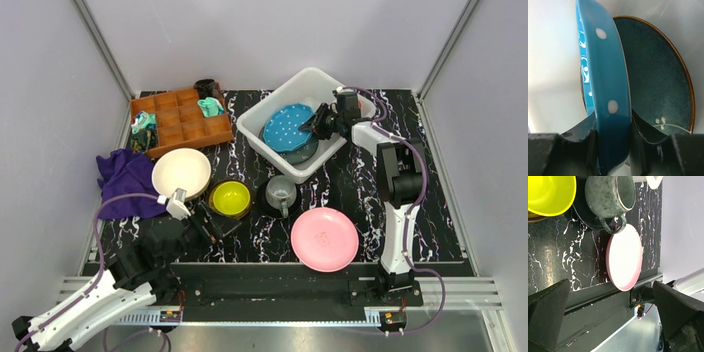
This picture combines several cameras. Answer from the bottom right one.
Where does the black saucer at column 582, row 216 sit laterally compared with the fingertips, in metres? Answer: 0.062 metres left.
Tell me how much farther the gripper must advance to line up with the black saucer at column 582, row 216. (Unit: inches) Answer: About 7.0 inches.
